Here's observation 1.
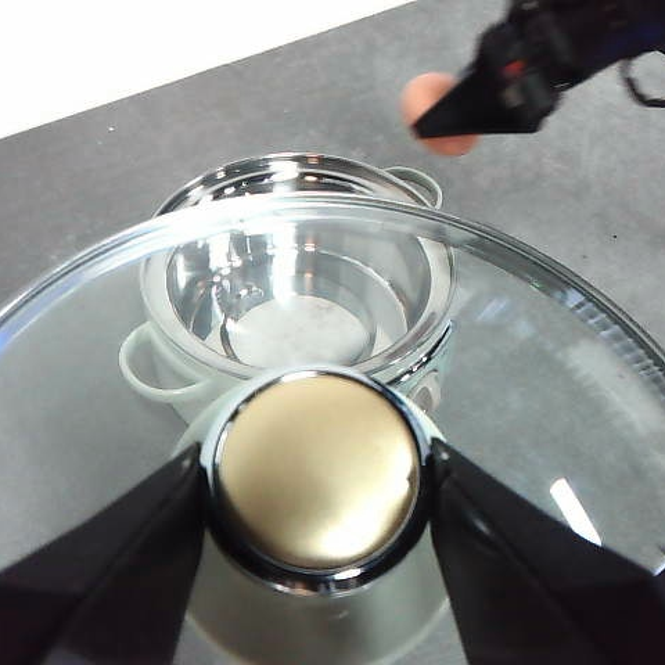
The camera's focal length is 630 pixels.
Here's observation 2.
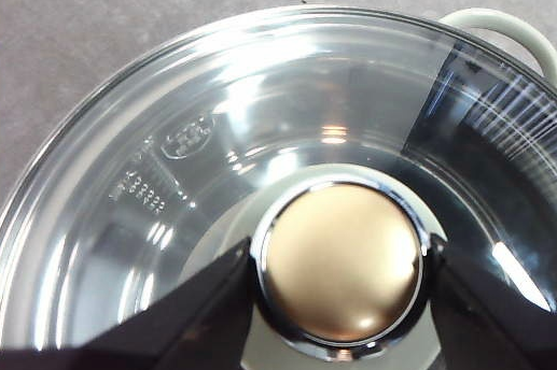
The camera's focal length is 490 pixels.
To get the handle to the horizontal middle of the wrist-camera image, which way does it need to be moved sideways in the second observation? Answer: left
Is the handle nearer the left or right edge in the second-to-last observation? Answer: left
